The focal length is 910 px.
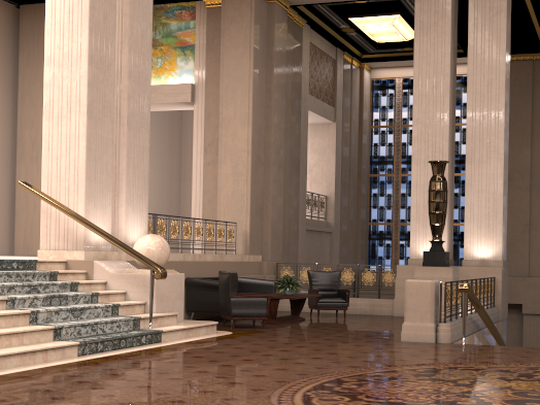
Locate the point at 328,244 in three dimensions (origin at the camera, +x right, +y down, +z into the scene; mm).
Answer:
(1453, 1058, 22553)

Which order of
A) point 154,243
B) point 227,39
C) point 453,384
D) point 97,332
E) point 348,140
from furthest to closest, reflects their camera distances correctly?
point 348,140 → point 227,39 → point 154,243 → point 97,332 → point 453,384

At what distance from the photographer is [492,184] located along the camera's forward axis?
16.7m

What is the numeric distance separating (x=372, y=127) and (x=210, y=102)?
295 inches

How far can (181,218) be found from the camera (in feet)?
50.3

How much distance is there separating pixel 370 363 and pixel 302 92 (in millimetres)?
12013

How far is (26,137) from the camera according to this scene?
19.6m

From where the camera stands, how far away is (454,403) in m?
6.74

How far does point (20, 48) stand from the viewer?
19811 millimetres

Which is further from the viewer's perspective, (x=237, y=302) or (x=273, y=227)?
(x=273, y=227)

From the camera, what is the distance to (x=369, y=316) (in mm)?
16579

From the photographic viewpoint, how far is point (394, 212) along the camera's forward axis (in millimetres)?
24782

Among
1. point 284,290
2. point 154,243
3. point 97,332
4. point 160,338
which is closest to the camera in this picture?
point 97,332

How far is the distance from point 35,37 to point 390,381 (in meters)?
14.2

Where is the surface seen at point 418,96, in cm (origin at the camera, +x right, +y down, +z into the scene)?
(283, -201, 1728)

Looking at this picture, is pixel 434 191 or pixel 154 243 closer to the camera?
pixel 154 243

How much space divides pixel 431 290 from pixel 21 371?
18.4 feet

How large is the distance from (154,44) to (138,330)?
9.91 m

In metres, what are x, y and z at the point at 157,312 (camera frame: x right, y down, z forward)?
(-1.47, 1.44, 11.81)

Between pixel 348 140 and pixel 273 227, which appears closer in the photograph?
pixel 273 227

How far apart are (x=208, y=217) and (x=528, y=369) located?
34.6 feet

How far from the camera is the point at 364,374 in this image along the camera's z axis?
834 cm

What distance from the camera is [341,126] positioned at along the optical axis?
2330 centimetres
